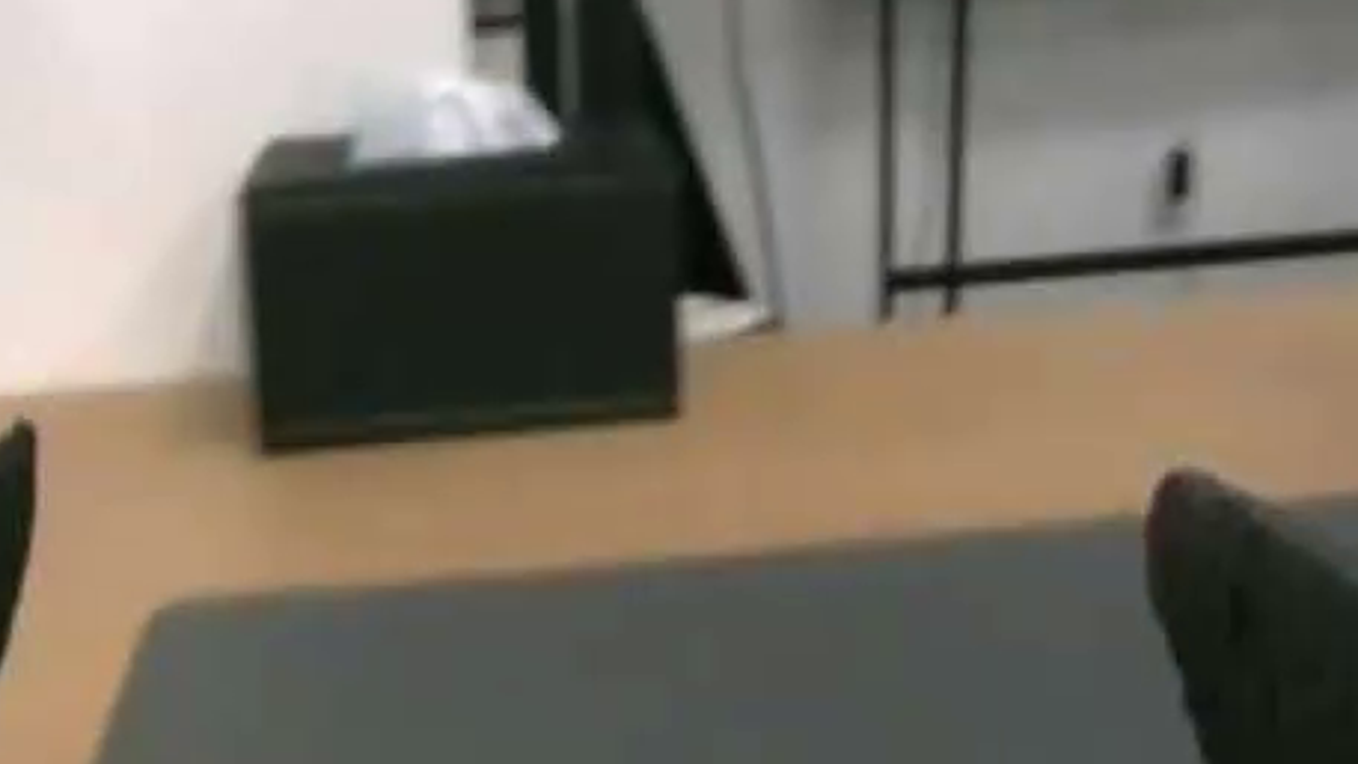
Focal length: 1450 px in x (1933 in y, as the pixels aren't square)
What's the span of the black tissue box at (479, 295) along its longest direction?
roughly 196 mm
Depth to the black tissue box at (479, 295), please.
roughly 666 mm
